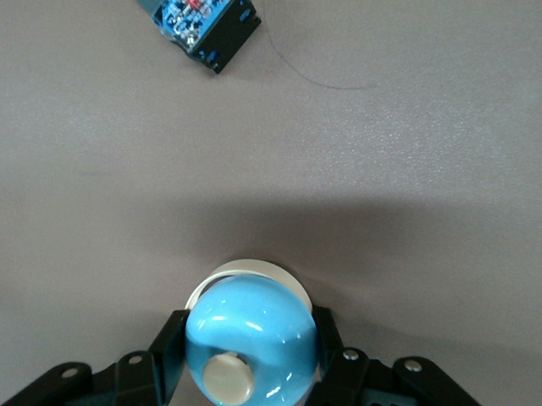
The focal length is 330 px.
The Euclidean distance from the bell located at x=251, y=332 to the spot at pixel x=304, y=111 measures 10 centimeters.
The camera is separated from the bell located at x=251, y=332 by 12 centimeters.
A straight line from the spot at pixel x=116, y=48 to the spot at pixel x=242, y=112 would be 8 centimeters long.
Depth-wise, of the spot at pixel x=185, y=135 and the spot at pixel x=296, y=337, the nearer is the spot at pixel x=296, y=337.
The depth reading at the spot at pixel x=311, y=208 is 15 centimeters.
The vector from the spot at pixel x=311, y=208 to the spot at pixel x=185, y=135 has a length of 7 centimeters.
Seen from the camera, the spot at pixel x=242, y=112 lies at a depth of 15 centimeters.
